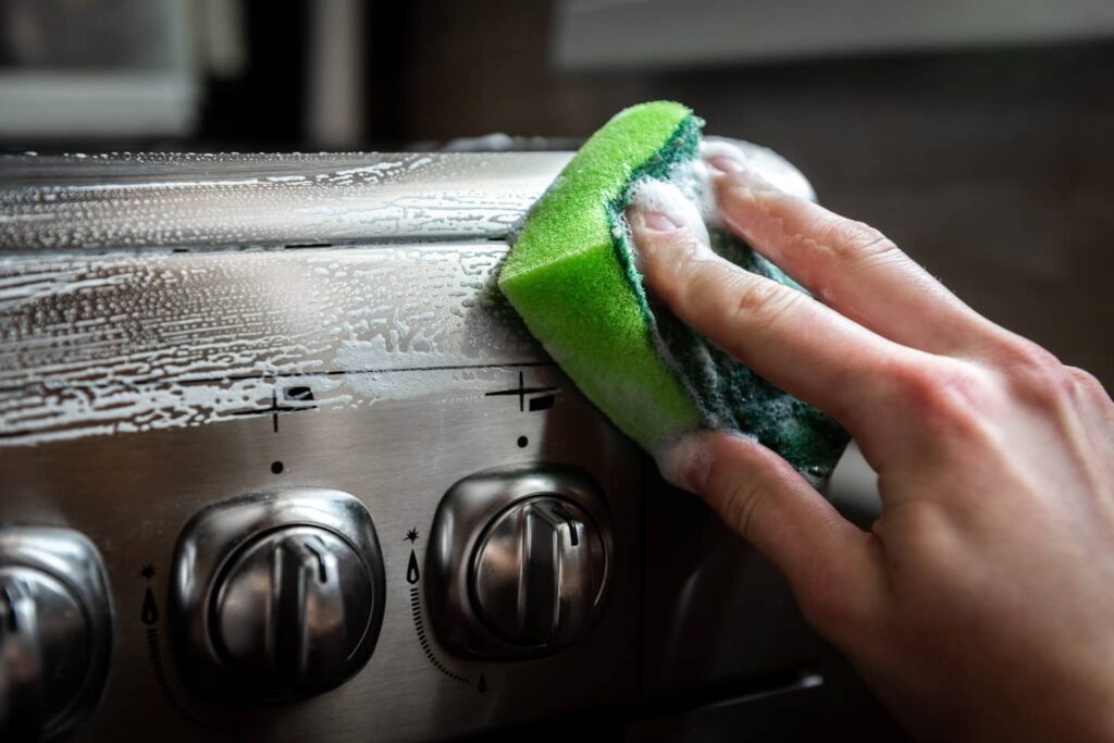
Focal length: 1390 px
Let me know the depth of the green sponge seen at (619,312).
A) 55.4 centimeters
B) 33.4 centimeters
B

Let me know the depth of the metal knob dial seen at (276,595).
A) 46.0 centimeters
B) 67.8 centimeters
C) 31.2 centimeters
C

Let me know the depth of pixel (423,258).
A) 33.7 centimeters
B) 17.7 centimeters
A

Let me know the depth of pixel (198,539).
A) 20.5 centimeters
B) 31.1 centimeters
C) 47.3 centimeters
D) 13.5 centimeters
B

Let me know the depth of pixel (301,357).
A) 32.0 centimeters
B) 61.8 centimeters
A

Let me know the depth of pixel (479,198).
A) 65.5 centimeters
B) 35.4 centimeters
B

